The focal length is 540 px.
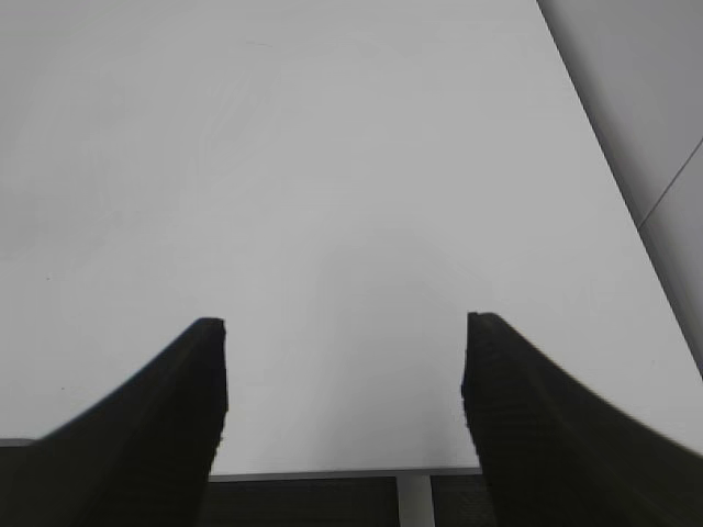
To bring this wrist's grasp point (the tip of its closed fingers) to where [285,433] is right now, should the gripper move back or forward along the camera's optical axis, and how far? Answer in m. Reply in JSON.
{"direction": "forward", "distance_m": 0.222}

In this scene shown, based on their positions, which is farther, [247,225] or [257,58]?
[257,58]

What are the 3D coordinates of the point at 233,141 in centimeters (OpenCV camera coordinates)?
(-11.0, -9.4, 49.3)

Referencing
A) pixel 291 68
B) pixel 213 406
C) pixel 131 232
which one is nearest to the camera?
pixel 213 406

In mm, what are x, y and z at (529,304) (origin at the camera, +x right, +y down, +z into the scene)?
(131, 45, 402)

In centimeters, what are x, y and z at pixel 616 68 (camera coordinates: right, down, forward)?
(25.5, -17.0, 52.7)

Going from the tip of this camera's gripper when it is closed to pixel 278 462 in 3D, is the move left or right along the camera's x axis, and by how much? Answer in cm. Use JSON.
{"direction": "left", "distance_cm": 4.5}

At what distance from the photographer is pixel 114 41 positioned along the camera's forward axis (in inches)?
22.57

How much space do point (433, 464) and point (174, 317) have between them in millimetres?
203

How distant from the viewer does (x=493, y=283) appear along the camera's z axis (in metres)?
0.412

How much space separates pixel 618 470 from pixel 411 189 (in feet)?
1.337

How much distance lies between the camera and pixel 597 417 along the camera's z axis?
79 millimetres

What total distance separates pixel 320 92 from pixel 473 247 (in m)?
0.227

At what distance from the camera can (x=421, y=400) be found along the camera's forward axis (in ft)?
1.174

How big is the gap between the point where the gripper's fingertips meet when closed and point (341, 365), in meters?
0.256

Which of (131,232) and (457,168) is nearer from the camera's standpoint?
(131,232)

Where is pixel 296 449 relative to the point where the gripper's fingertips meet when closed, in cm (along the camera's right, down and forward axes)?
(-3.5, 10.3, 21.6)

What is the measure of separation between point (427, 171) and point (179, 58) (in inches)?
11.33

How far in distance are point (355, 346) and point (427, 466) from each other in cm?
9.0

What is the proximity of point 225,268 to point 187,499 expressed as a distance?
327mm

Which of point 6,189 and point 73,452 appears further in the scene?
point 6,189

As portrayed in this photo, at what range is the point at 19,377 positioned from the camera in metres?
0.359

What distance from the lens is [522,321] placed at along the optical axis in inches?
15.51

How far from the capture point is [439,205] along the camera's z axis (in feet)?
1.496

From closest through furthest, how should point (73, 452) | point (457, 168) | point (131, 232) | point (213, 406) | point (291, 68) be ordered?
point (73, 452), point (213, 406), point (131, 232), point (457, 168), point (291, 68)

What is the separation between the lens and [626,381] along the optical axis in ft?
1.210

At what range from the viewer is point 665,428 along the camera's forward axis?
35.1 centimetres
